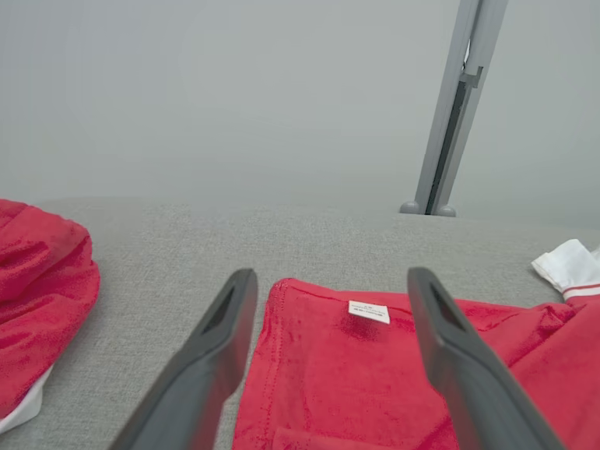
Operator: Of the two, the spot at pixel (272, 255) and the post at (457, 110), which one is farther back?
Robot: Seen from the camera, of the spot at pixel (272, 255) and the post at (457, 110) the further one is the post at (457, 110).
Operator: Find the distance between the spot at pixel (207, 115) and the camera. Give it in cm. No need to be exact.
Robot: In camera coordinates, the spot at pixel (207, 115) has a depth of 71 cm.
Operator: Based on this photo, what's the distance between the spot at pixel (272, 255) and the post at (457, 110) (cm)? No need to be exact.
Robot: Measured point to point, the spot at pixel (272, 255) and the post at (457, 110) are 53 cm apart.
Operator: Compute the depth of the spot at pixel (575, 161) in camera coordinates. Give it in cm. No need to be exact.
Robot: The camera sees the spot at pixel (575, 161) at a depth of 69 cm.
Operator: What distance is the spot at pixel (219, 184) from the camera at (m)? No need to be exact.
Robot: From the viewpoint of this photo, the spot at pixel (219, 184) is 0.78 m away.
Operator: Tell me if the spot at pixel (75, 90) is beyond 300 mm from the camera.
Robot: Yes
